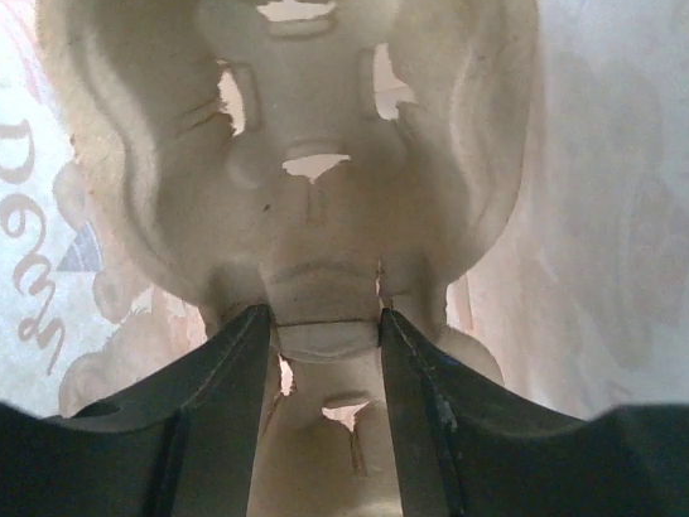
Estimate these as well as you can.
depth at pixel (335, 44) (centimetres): 13.1
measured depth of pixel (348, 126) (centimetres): 14.2
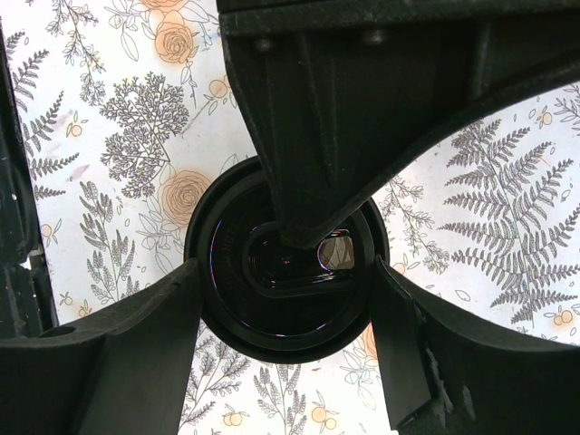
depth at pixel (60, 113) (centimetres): 24.3
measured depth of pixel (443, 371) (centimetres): 7.4
